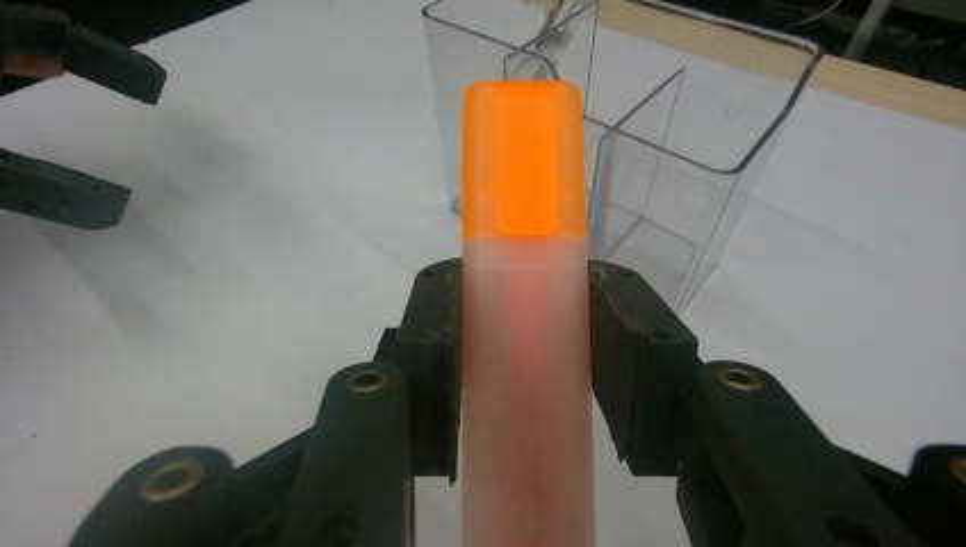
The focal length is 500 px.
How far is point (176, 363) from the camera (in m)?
0.210
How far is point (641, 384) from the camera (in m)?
0.074
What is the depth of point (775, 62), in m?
0.169
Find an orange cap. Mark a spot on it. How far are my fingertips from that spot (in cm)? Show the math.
Where the fingertips would meet: at (521, 301), depth ≈ 11.2 cm
Orange cap: at (525, 160), depth ≈ 9.4 cm
Forward = object depth - fingertip depth = 9.4 - 11.2 = -1.8 cm
Right of the fingertips ≈ -0.1 cm
Down from the fingertips ≈ -2.8 cm
Total distance = sqrt(forward^2 + right^2 + down^2) = sqrt((-1.8)^2 + (-0.1)^2 + (-2.8)^2) = 3.3 cm
